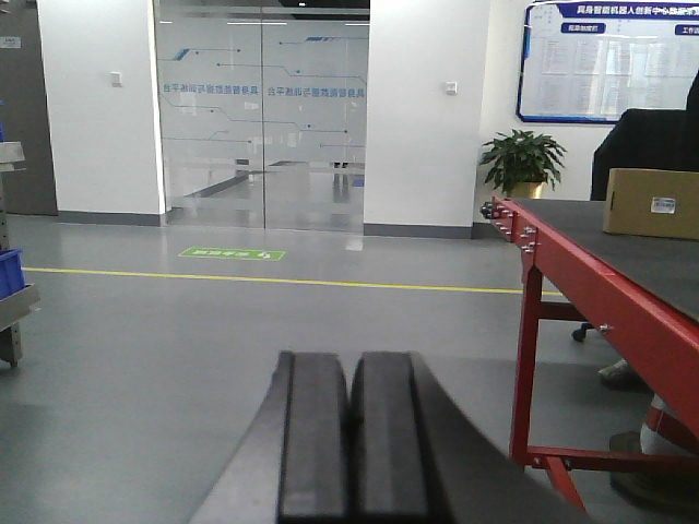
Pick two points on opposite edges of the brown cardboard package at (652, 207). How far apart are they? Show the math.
True span ≈ 14.6 cm
Opposite edges: (650, 235), (655, 170)
Apparent span = √((655 − 650)² + (235 − 170)²) = 65 px
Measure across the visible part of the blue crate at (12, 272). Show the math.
True span ≈ 15.9 cm
Opposite edges: (12, 249), (12, 293)
Apparent span = 293 − 249 = 44 px
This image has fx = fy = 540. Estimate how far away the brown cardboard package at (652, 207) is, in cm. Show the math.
Depth = focal length × true span ÷ apparent span = 540 × 14.6 ÷ 65 = 121.3 cm
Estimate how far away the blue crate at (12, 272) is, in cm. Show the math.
Depth = focal length × true span ÷ apparent span = 540 × 15.9 ÷ 44 = 195.1 cm
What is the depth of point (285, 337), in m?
2.43
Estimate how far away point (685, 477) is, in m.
1.47
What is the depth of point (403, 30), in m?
4.18
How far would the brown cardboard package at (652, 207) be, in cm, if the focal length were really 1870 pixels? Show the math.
Depth = focal length × true span ÷ apparent span = 1870 × 14.6 ÷ 65 = 420.0 cm
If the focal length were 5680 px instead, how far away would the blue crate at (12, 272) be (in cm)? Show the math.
Depth = focal length × true span ÷ apparent span = 5680 × 15.9 ÷ 44 = 2052.5 cm
